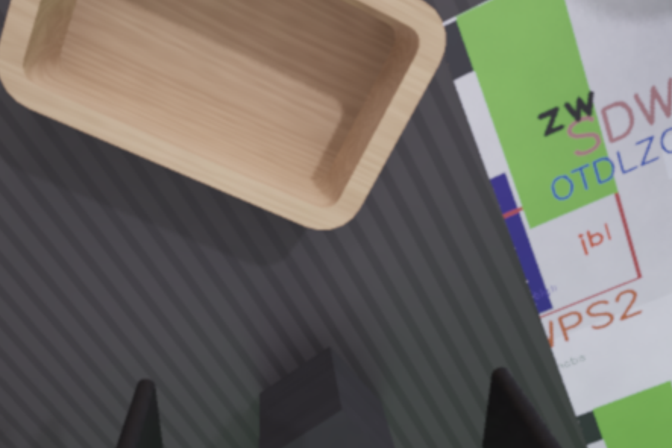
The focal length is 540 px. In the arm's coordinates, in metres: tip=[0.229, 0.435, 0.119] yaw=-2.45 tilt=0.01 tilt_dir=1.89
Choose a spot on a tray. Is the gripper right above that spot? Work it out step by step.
Tray: at (223, 61)
Where the gripper would land: (296, 231)
Gap right in the picture ≈ -0.023 m
Gap up in the picture ≈ 0.065 m
Picture right, in the arm's axes = (cos(yaw), sin(yaw)) = (cos(-2.45), sin(-2.45)) = (-0.770, -0.638)
Picture up, in the arm's axes = (-sin(yaw), cos(yaw)) = (0.638, -0.770)
Move = gap right × picture right + gap up × picture up = -0.023 × (-0.770, -0.638) + 0.065 × (0.638, -0.770) = (0.059, -0.035) m
Goal = tip + move = (0.229, 0.435) + (0.059, -0.035) = (0.288, 0.400) m
Length of the move = √(0.059² + (-0.035)²) = 0.069 m
Lined up (within 0.02 m)? 0.069 ≥ 0.02, so no
